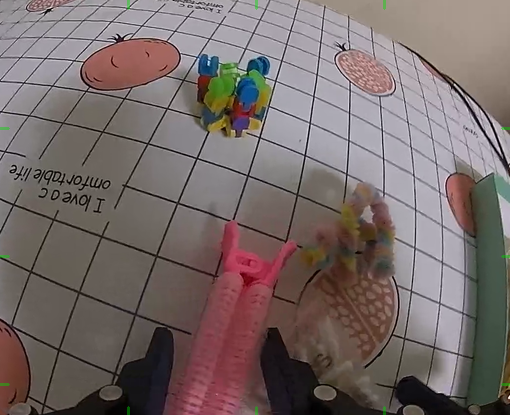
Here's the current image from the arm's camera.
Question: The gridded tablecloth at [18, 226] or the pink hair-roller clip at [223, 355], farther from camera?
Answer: I think the gridded tablecloth.

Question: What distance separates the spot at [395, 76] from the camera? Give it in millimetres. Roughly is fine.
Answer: 263 mm.

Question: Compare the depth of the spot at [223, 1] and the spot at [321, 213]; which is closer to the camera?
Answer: The nearer one is the spot at [321, 213].

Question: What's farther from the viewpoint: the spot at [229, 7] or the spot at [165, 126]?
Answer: The spot at [229, 7] is the more distant one.

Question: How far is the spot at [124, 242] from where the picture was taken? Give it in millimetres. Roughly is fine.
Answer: Roughly 133 mm from the viewpoint.

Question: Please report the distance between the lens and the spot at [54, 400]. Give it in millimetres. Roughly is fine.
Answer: The camera is 93 mm from the spot at [54, 400].

